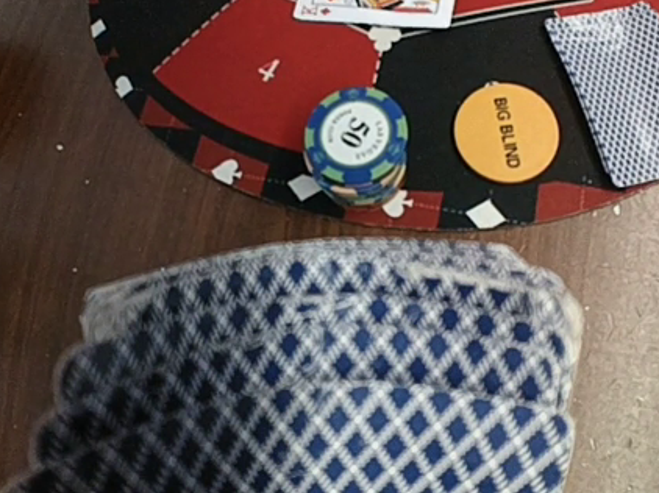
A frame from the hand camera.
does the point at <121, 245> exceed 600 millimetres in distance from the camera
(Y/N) N.
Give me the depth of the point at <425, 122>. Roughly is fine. 24 centimetres.
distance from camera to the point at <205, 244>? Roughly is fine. 25 centimetres.
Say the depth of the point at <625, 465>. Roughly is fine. 19 centimetres.
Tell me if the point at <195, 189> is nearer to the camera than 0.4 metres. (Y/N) Y.
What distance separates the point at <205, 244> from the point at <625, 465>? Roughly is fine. 22 centimetres.
